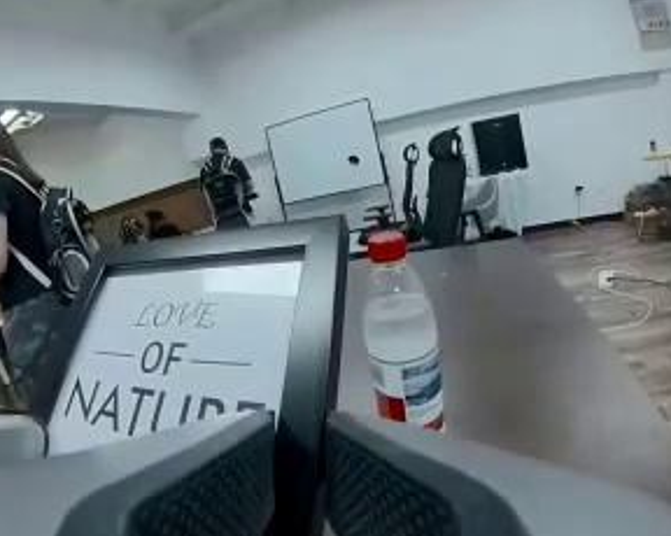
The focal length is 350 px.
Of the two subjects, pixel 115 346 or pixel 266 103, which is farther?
pixel 266 103

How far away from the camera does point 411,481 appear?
72mm

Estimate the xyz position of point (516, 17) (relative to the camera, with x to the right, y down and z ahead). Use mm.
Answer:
(1839, -2440, 2829)

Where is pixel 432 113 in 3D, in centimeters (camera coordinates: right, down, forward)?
(101.1, -157.8, 337.3)

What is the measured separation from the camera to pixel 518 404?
1.223ft

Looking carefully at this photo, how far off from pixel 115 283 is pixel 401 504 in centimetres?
15.7

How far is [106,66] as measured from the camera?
8.496 feet

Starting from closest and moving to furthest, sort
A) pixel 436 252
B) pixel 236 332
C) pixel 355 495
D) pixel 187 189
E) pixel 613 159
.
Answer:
pixel 355 495 → pixel 236 332 → pixel 436 252 → pixel 613 159 → pixel 187 189

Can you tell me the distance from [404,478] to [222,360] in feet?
0.27

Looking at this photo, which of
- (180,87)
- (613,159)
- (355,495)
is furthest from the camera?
(180,87)

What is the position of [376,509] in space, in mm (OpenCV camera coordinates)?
(11, 62, 81)

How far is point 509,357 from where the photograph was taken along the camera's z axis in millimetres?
465

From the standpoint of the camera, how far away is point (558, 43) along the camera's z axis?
280.9cm

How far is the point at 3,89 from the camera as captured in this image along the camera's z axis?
5.648 feet

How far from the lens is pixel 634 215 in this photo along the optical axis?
2.90 metres

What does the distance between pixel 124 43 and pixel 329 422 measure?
161.26 inches

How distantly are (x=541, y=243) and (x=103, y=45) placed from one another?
15.147 ft

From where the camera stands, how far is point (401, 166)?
3628 mm

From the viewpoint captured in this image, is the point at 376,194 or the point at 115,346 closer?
the point at 115,346

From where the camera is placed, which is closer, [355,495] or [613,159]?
[355,495]

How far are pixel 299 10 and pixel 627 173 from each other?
3.94 m

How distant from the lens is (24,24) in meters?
1.77

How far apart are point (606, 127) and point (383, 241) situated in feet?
13.35
